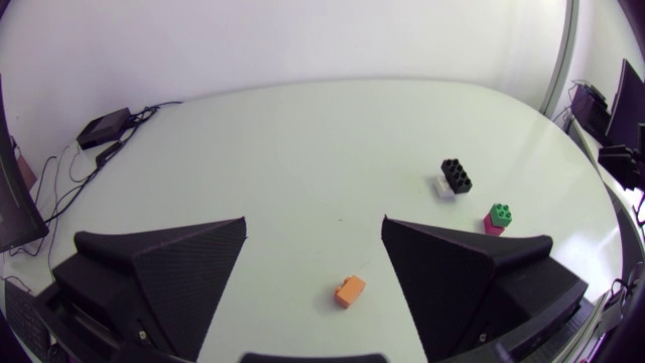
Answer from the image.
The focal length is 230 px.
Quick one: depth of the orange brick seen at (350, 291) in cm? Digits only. 22.1
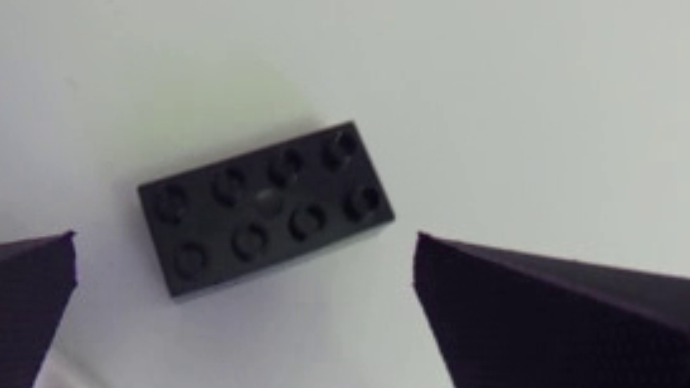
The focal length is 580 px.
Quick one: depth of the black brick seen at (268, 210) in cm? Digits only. 15.2
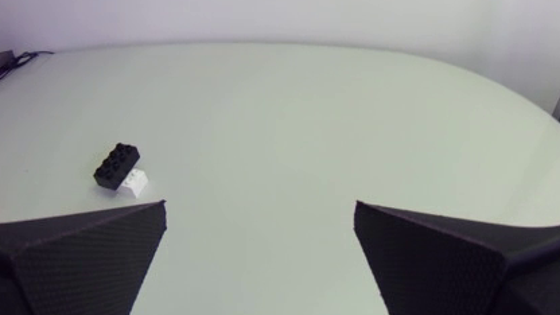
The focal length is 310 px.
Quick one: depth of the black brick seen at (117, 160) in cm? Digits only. 34.9
